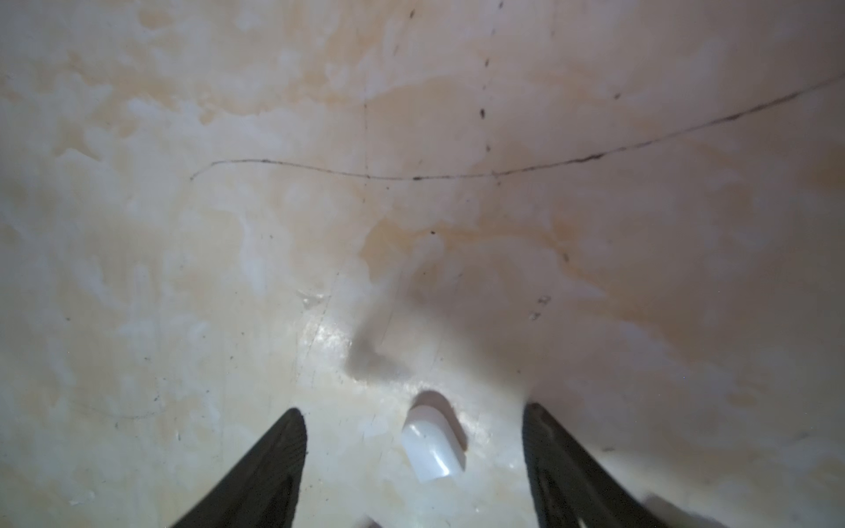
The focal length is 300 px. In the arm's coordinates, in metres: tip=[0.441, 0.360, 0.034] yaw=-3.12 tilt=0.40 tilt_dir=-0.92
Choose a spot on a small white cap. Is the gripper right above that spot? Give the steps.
Small white cap: at (430, 445)
Spot straight below the gripper: (421, 402)
Error right in the picture: about 0.004 m
Error up in the picture: about -0.012 m
Picture right, in the arm's axes = (cos(yaw), sin(yaw)) = (cos(-3.12), sin(-3.12)) = (-1.000, -0.022)
Picture up, in the arm's axes = (-sin(yaw), cos(yaw)) = (0.022, -1.000)
Move = error right * picture right + error up * picture up = 0.004 * (-1.000, -0.022) + (-0.012) * (0.022, -1.000) = (-0.004, 0.012) m
New position = tip + move = (0.441, 0.360) + (-0.004, 0.012) = (0.437, 0.372) m
Distance to move = sqrt((-0.004)^2 + 0.012^2) = 0.013 m
Lined up (within 0.02 m)? 0.013 < 0.02, so yes
